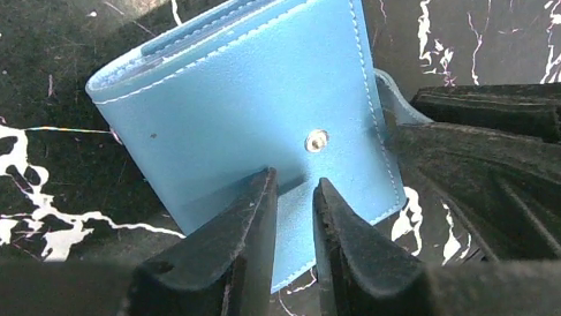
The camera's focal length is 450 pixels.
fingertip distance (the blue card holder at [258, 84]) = 39 millimetres
